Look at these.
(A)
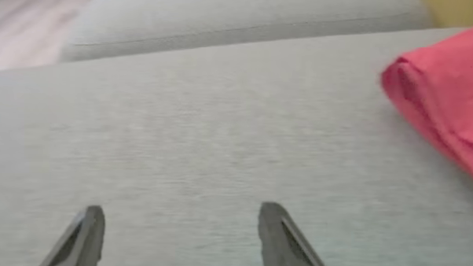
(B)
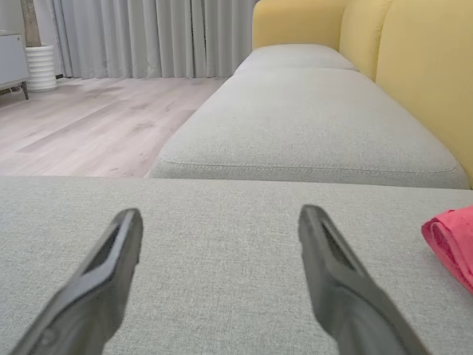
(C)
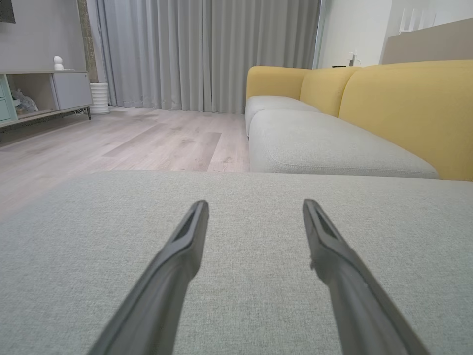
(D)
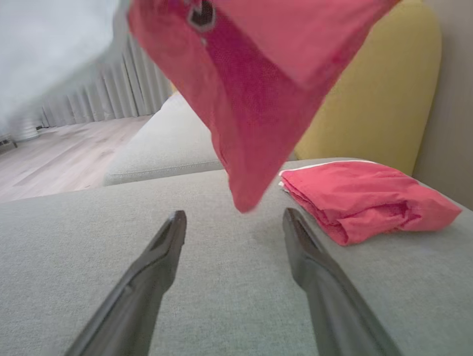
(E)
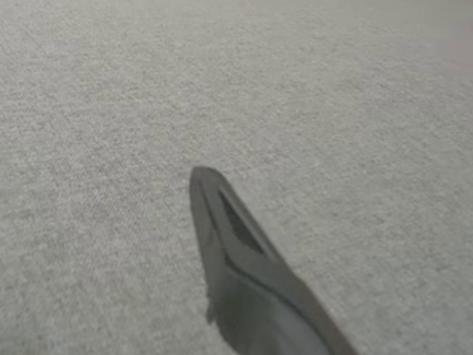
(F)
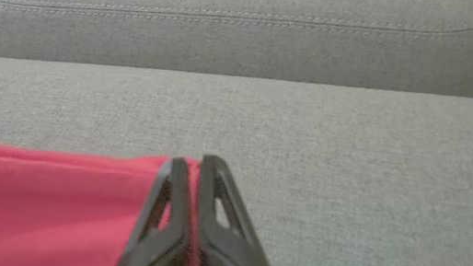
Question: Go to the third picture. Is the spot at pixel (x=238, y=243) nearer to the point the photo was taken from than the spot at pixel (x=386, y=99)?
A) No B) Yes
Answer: B

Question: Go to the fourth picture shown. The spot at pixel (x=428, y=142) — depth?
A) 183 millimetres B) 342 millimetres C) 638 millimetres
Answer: C

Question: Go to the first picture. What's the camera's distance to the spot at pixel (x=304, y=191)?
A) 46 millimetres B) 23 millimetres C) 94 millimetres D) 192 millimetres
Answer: D

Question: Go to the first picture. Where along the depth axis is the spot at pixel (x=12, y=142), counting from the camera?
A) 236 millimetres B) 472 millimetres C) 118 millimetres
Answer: A

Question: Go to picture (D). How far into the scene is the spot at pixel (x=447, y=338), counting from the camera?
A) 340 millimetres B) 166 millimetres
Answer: B

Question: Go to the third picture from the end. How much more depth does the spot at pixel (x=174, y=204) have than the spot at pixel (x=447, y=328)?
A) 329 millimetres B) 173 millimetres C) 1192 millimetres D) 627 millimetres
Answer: B

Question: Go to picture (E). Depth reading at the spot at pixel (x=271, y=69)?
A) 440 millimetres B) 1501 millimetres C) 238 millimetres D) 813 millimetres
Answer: C

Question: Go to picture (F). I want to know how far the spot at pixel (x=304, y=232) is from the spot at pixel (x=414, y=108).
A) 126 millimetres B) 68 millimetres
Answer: A

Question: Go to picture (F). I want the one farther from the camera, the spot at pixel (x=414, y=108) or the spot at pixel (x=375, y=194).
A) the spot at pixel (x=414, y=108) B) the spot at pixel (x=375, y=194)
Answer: A

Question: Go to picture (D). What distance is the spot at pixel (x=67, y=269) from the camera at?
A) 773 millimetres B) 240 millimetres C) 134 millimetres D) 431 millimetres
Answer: B

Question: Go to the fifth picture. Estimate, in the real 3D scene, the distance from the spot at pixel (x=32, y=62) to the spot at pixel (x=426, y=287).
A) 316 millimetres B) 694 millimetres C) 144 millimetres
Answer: C

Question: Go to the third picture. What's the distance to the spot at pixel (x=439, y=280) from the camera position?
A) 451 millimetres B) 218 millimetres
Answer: B

